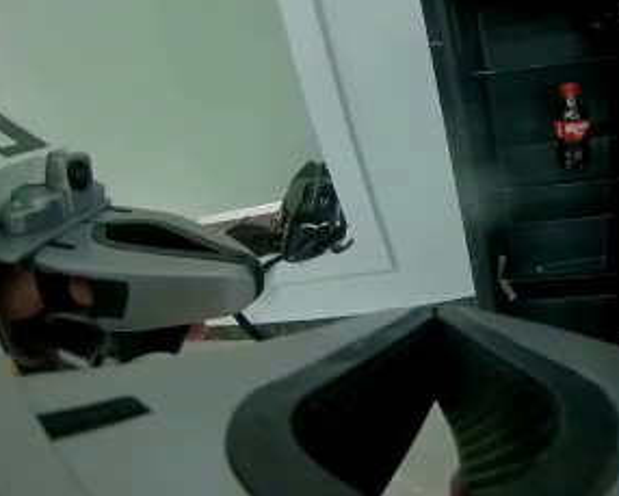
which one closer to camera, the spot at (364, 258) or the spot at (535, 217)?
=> the spot at (535, 217)
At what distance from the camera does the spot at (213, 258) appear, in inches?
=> About 6.6 inches.
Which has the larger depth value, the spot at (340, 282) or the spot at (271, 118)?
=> The spot at (340, 282) sits farther back.
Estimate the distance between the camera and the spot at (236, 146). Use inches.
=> The depth is 43.4 inches.
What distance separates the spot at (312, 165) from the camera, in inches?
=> Depth: 40.7 inches.
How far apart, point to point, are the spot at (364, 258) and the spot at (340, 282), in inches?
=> The distance is about 6.6 inches.
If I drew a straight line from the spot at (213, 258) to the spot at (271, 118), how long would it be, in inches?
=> It comes to 35.7 inches.
